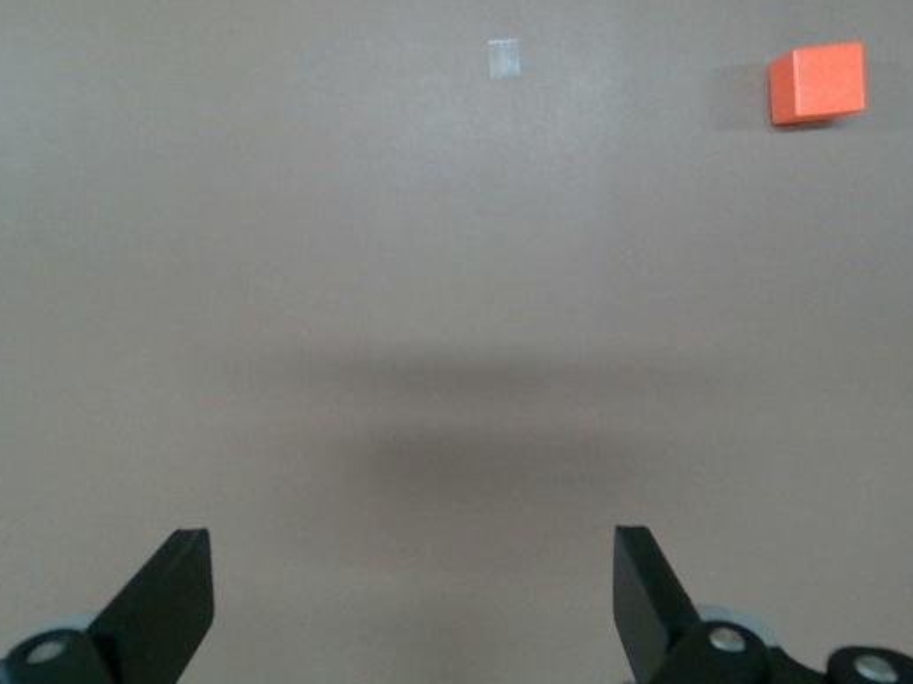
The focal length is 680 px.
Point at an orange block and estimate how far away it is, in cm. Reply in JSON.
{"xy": [817, 83], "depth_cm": 49.5}
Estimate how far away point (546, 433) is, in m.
0.581
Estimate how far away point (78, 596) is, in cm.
63.2
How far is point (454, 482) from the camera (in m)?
0.592
